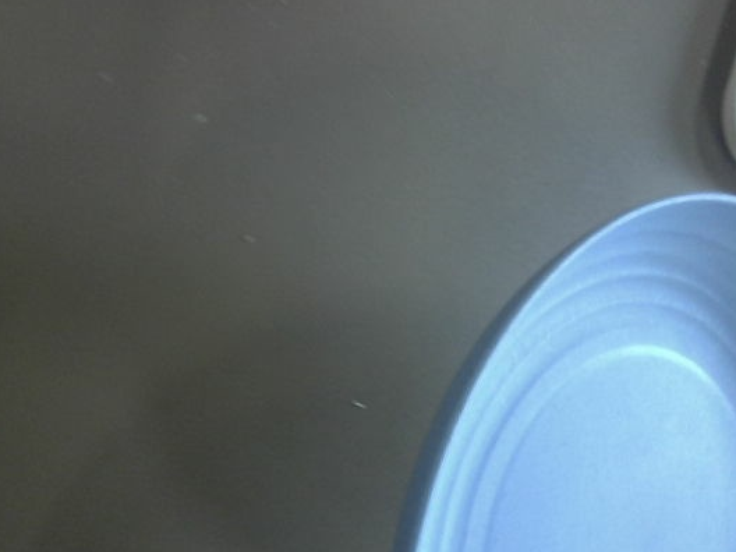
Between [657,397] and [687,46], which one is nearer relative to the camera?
[657,397]

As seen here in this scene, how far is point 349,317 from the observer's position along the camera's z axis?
0.765ft

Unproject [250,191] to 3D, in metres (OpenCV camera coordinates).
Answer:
(-0.040, -0.029, 0.222)

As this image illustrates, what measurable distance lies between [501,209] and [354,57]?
0.080 m

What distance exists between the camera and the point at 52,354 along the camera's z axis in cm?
19.7

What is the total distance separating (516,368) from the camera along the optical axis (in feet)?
0.598

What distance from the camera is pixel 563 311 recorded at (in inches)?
7.37

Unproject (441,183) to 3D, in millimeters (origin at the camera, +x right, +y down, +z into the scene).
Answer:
(28, -35, 248)

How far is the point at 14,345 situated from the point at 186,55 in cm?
10.8

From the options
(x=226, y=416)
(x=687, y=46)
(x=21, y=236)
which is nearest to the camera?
(x=21, y=236)

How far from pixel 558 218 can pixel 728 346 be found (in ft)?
0.257

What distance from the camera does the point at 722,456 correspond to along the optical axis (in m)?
0.225

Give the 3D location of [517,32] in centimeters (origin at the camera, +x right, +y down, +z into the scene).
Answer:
(5.9, -9.6, 26.2)

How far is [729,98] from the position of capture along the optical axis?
300mm

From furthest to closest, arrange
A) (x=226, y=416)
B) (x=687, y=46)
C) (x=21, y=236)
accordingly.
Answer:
(x=687, y=46), (x=226, y=416), (x=21, y=236)

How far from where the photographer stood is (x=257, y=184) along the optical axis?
22.2cm

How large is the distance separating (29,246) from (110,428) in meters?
0.062

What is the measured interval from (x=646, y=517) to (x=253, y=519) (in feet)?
0.424

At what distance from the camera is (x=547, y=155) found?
265 mm

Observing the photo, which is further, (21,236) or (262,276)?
(262,276)

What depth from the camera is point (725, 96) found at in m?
0.300

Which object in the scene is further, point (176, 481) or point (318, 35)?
point (318, 35)

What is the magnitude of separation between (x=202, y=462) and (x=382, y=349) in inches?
2.93
